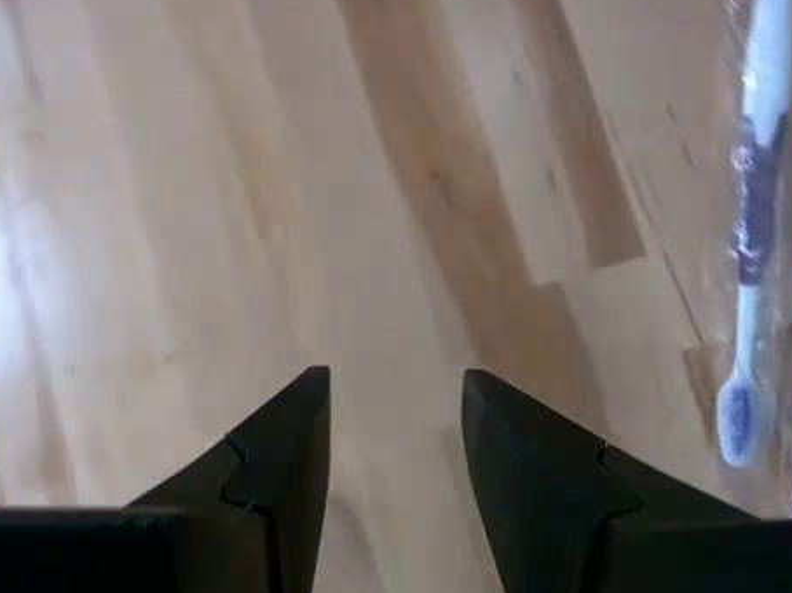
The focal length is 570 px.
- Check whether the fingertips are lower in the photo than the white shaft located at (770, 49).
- yes
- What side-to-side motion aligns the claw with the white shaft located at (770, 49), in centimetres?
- right: 14.9 cm
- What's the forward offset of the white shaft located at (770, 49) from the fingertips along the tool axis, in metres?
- 0.135 m
